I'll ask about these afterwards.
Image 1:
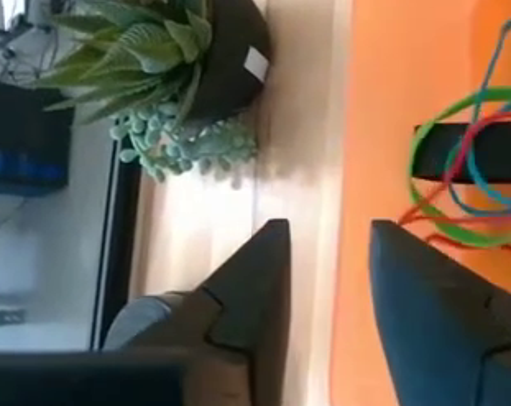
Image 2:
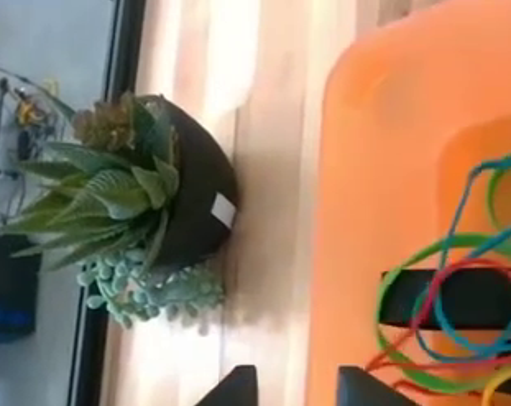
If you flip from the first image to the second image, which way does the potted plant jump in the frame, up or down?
down
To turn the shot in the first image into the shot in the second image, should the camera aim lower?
no
